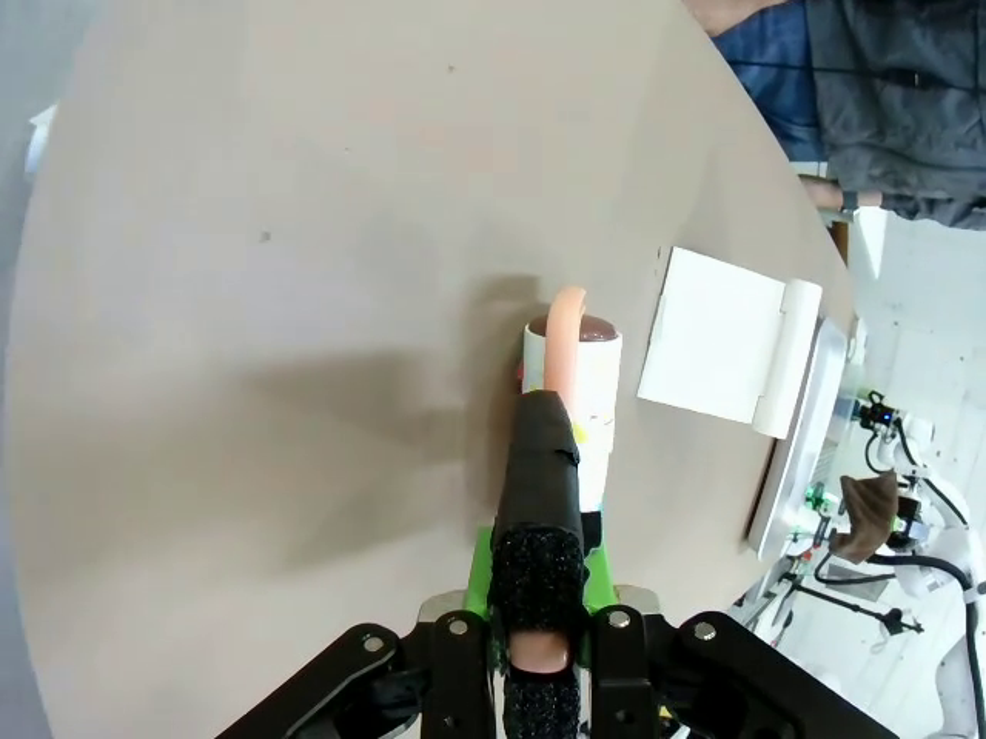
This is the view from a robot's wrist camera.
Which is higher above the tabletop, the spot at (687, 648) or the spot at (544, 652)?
spot at (687, 648)
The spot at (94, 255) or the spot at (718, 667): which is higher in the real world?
spot at (718, 667)
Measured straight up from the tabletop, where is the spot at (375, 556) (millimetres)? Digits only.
0
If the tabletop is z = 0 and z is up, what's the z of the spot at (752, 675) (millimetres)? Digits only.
161
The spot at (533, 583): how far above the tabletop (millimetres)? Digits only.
113
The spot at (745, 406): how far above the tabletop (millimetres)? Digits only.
62
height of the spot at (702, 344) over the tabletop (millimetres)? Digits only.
31
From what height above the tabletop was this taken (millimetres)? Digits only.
171
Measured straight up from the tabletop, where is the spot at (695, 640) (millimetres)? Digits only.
148
